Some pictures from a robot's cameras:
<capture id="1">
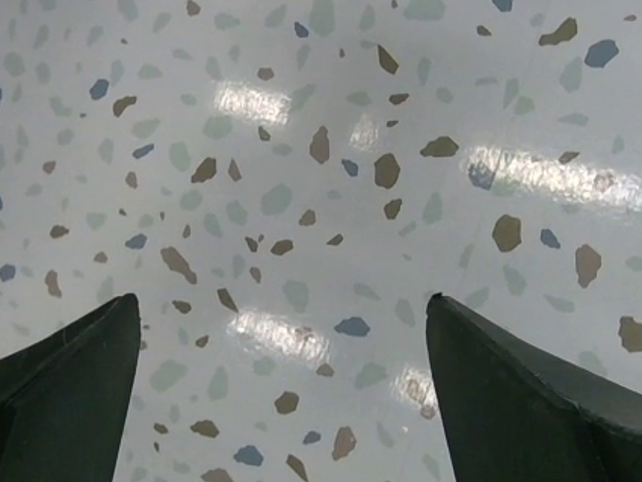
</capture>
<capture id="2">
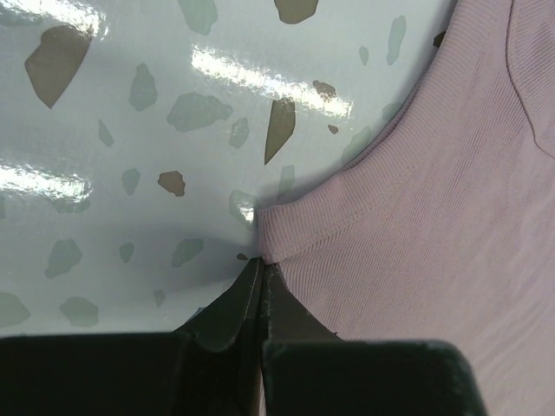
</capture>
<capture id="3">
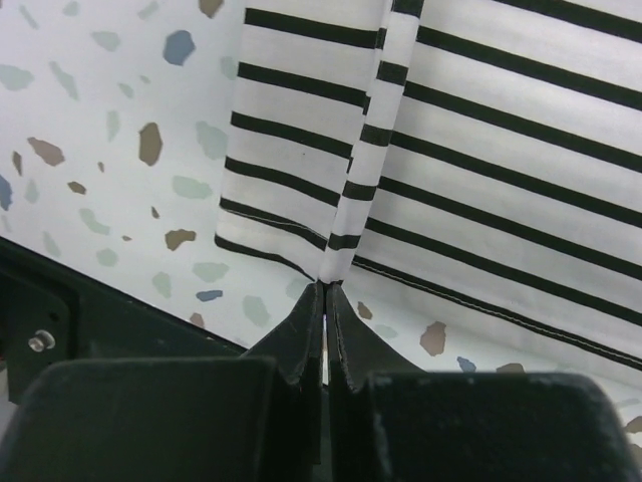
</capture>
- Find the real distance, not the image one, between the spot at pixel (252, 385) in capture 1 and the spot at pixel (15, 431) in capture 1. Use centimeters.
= 28.1
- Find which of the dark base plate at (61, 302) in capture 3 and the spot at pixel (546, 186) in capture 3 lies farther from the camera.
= dark base plate at (61, 302) in capture 3
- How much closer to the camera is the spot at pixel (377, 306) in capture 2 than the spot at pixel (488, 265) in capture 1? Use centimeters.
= 12.9
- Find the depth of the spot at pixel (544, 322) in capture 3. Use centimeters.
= 17.1
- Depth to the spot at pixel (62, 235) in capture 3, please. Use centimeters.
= 21.8
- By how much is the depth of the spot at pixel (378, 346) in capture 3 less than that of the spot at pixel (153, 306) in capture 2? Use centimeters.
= 5.4
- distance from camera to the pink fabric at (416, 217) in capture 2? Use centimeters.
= 17.1
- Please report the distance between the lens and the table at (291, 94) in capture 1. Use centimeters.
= 34.3
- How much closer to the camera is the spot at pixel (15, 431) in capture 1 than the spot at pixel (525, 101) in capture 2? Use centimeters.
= 9.1
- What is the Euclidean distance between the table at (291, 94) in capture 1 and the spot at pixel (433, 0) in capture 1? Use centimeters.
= 9.2
